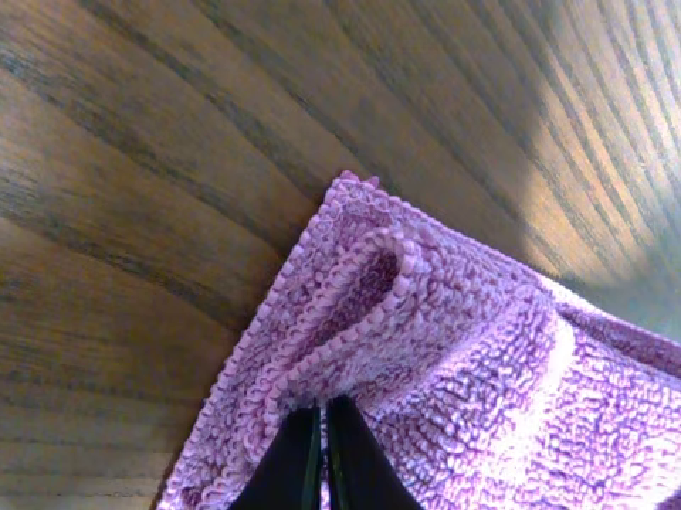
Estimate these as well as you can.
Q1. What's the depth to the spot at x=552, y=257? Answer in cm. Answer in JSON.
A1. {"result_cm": 13.4}

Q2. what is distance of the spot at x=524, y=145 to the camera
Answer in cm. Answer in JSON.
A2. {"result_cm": 10.6}

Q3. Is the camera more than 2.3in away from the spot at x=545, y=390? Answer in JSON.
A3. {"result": true}

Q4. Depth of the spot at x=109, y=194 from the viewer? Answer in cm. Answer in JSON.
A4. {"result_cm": 6.1}

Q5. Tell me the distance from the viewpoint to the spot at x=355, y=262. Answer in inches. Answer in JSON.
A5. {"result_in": 3.4}

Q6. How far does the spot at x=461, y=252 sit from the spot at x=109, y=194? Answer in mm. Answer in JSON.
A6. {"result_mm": 70}

